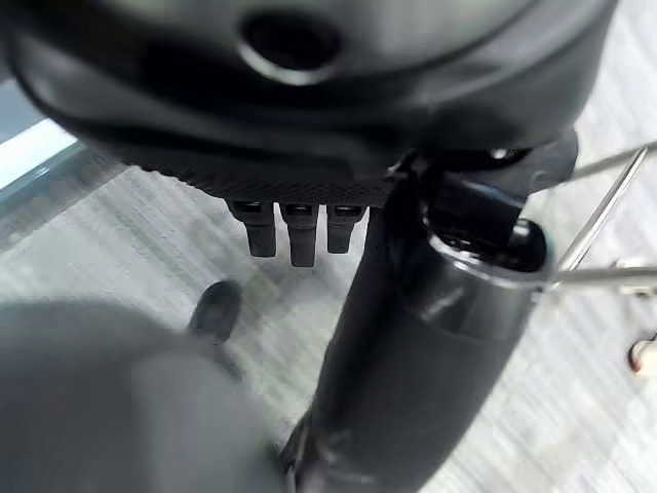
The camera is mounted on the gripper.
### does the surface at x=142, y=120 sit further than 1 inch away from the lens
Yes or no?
yes

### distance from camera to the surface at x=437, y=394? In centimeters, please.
7.0

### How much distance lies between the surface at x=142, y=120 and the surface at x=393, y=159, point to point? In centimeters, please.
4.4

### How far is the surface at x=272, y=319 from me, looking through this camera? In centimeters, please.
60.6

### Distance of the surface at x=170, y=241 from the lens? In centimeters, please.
56.7

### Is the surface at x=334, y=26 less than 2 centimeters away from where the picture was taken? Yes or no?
no

